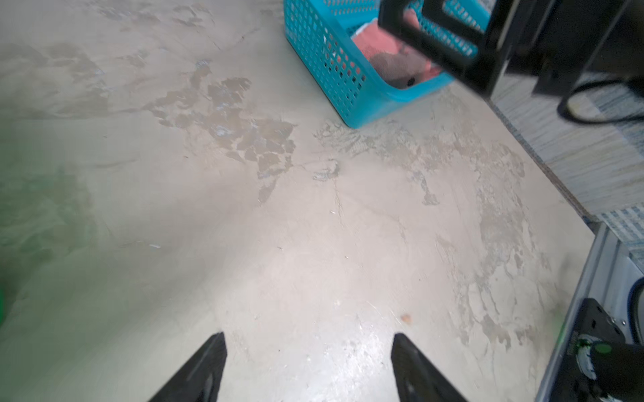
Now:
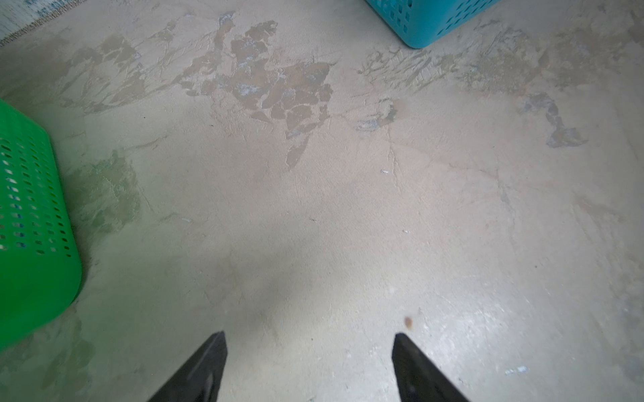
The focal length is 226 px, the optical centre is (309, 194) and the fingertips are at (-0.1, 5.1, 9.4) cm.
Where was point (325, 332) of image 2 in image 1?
[289, 343]
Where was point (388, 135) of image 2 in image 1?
[335, 185]
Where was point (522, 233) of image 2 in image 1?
[412, 258]
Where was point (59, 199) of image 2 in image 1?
out of view
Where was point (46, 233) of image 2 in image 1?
out of view
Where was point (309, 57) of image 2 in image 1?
[277, 115]
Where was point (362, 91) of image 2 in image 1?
[316, 150]
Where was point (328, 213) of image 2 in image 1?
[292, 243]
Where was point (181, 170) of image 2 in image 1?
[150, 195]
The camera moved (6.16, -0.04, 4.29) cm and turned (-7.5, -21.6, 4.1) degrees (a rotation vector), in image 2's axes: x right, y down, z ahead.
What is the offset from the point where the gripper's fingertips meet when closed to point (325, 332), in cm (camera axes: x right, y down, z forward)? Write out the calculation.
Match in image 1: (289, 343)
Lens distortion: small
With the camera's turn undone = (289, 343) rotated by (7.5, 21.6, -4.1) degrees = (384, 307)
Shift in x = 384 - 325 = 59 px
Pixels from centre = 384 - 309 = 75 px
Depth = (focal length * move right - pixels from centre * move ahead) / shift = (226 * 6.16 - 75 * 4.29) / 59 = (1392.16 - 321.75) / 59 = 1070.41 / 59 = 18.1 cm
Right of the camera: about 1.3 cm
Down from the camera: about 10.4 cm
From the fingertips = (right, down, depth) - fingertips = (1.3, 10.4, 18.1) - (-0.1, 5.1, 9.4) = (1.4, 5.3, 8.7) cm
If I closed now, would that point be between the fingertips? no
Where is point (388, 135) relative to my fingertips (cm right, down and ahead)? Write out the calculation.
Match in image 1: (335, 185)
Lens distortion: small
With the camera's turn undone = (335, 185) rotated by (7.5, 21.6, -4.1) degrees = (429, 146)
Shift in x = 429 - 388 = 41 px
Pixels from centre = 429 - 309 = 120 px
Depth = (focal length * move right - pixels from centre * move ahead) / shift = (226 * 6.16 - 120 * 4.29) / 41 = (1392.16 - 514.8) / 41 = 877.36 / 41 = 21.4 cm
Right of the camera: about 7.5 cm
Down from the camera: about -5.2 cm
From the fingertips = (right, down, depth) - fingertips = (7.5, -5.2, 21.4) - (-0.1, 5.1, 9.4) = (7.6, -10.3, 12.0) cm
If I closed now, would that point be between the fingertips? no
